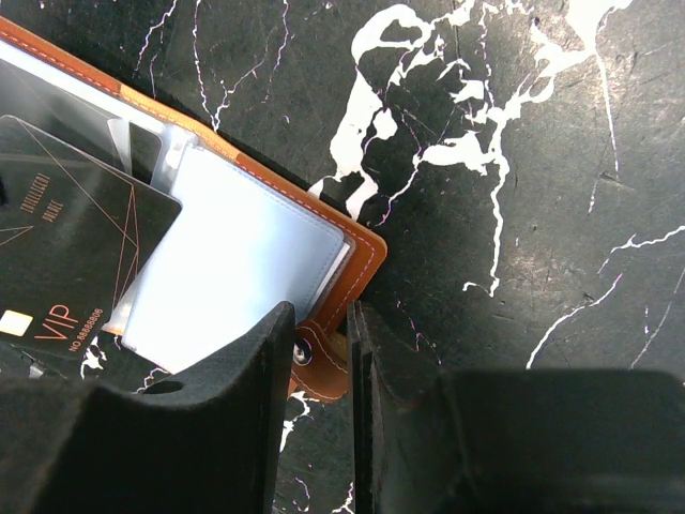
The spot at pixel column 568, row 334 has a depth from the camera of 136 mm.
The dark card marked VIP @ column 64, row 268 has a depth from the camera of 146 mm.
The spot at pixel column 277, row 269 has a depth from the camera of 147 mm.
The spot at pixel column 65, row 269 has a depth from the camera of 146 mm.
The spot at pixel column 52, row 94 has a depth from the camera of 130 mm.
